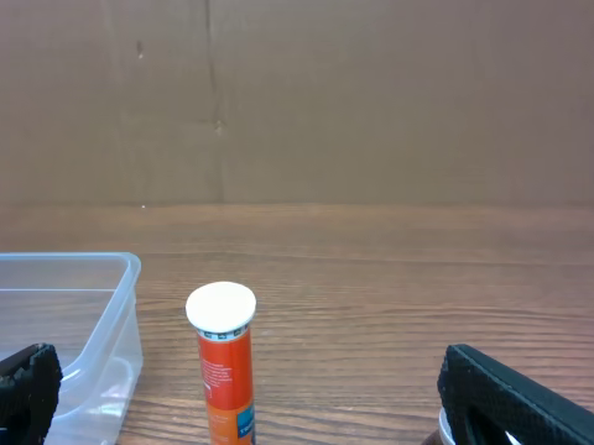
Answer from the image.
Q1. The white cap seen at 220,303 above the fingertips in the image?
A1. Yes

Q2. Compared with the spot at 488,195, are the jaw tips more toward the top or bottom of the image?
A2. Bottom

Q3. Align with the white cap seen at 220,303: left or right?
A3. Left

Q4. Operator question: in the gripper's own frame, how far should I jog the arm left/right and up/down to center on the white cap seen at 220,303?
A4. 0.5 inches left, 1.9 inches down

